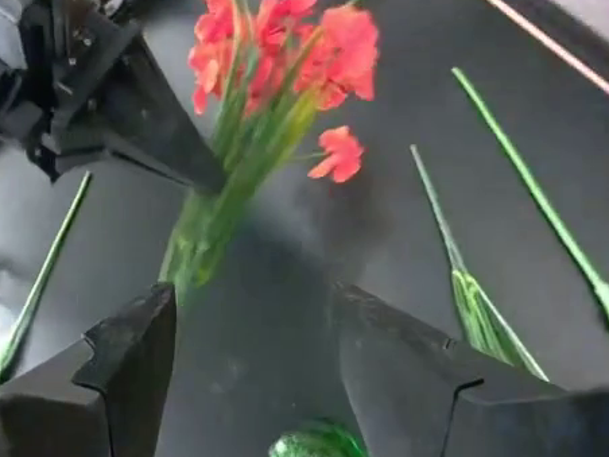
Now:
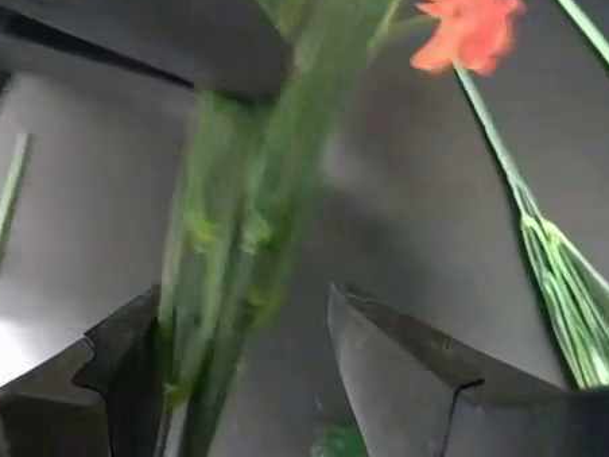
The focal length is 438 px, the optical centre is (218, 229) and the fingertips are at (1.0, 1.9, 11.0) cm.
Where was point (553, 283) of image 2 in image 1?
[470, 321]
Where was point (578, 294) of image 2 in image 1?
[486, 330]
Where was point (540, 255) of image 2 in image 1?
[463, 298]
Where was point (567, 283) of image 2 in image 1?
[480, 322]
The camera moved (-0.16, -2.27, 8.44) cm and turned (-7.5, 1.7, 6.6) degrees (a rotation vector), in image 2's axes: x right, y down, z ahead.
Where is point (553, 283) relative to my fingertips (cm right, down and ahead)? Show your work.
Same point in image 1: (470, 321)
Lens distortion: small
Corrected for the turn = (470, 321) rotated by (7.5, -1.7, -6.6) degrees = (455, 234)
Shift in x = 455 - 553 = -98 px
Pixels from centre = 455 - 218 = 237 px
Depth = (focal length * move right - pixels from centre * move ahead) / shift = (438 * (-0.16) - 237 * 8.44) / (-98) = (-70.08 - 2000.28) / (-98) = -2070.36 / (-98) = 21.1 cm
Right of the camera ~ 16.4 cm
Down from the camera ~ 2.7 cm
Offset = (right, down, depth) - fingertips = (16.4, 2.7, 21.1) - (1.0, 1.9, 11.0) = (15.4, 0.8, 10.1) cm
Between the fingers? no
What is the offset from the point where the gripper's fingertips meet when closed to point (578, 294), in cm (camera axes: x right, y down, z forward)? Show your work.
Same point in image 1: (486, 330)
Lens distortion: small
Corrected for the turn = (486, 330) rotated by (7.5, -1.7, -6.6) degrees = (470, 241)
Shift in x = 470 - 578 = -108 px
Pixels from centre = 470 - 218 = 252 px
Depth = (focal length * move right - pixels from centre * move ahead) / shift = (438 * (-0.16) - 252 * 8.44) / (-108) = (-70.08 - 2126.88) / (-108) = -2196.96 / (-108) = 20.3 cm
Right of the camera ~ 16.9 cm
Down from the camera ~ 3.1 cm
Offset = (right, down, depth) - fingertips = (16.9, 3.1, 20.3) - (1.0, 1.9, 11.0) = (15.9, 1.2, 9.3) cm
Between the fingers? no
